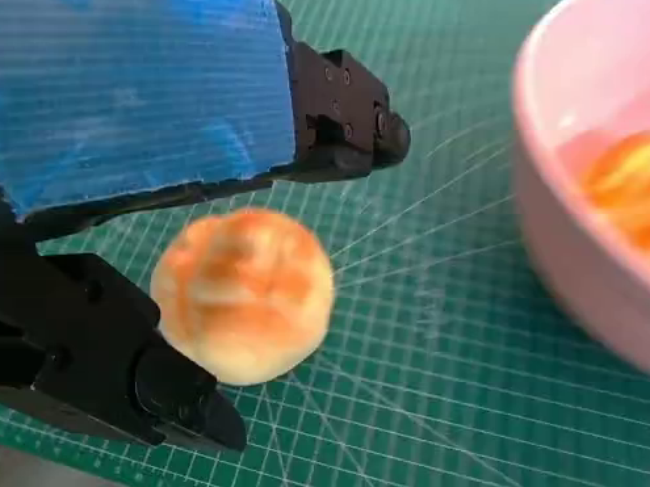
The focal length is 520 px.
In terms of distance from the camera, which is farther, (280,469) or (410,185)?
(410,185)

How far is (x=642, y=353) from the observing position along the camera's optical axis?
0.531 ft

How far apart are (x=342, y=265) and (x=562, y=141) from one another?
4.70 inches

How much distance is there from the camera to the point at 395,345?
0.761 ft

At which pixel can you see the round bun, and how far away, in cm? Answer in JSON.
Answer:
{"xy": [244, 293], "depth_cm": 19.5}

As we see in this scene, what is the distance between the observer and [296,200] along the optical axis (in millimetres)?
278

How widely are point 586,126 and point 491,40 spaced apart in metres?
0.121

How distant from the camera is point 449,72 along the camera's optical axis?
0.332 m

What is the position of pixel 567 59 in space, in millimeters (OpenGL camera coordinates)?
(105, 79, -229)

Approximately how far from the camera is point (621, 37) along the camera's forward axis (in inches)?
9.50

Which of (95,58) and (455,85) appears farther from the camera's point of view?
(455,85)

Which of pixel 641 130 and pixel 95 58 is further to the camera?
pixel 641 130

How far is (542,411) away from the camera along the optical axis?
0.215 m

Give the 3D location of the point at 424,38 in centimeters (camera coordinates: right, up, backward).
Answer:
(6.6, 13.7, -35.1)

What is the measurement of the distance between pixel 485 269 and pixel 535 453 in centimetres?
8.5

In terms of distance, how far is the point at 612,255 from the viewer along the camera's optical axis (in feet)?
0.464

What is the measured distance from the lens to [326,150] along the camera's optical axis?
0.110 m

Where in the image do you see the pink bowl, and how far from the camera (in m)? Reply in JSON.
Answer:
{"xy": [612, 189], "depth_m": 0.214}

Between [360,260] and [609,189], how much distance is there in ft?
0.364
